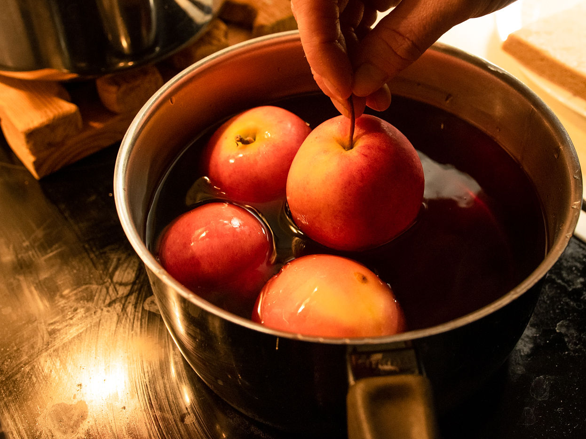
A ruler laid along the apple at (328,299) would read about 6.2 centimetres.
From where the picture was taken, the apple at (328,299) is about 33.2 centimetres away.
